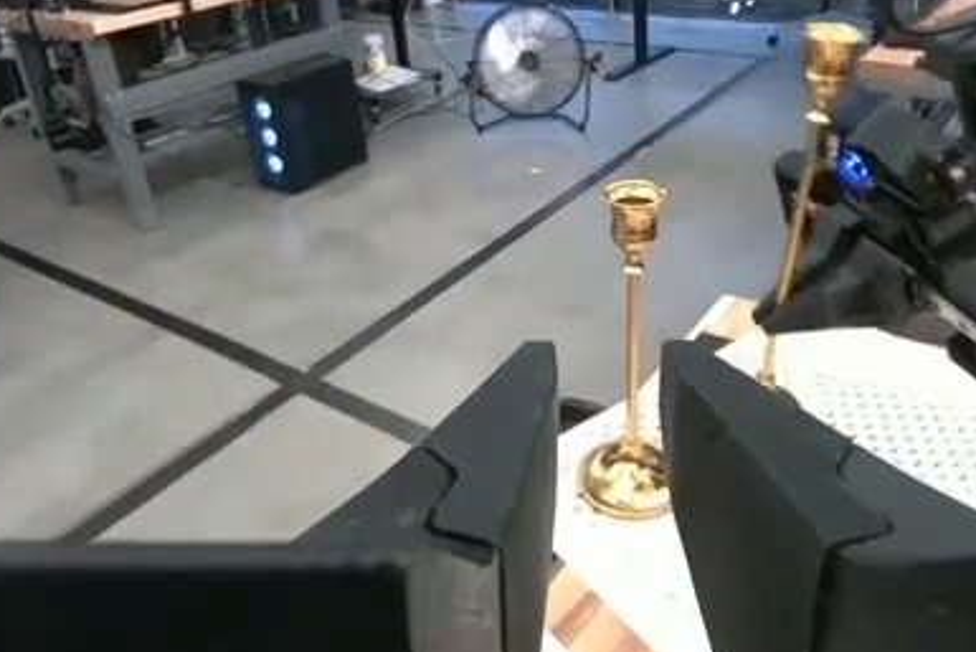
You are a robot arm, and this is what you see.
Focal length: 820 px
Query: State the distance between the gripper fingertips and the tall brass candle stick holder seen at (619,473).
Result: 42.0 centimetres
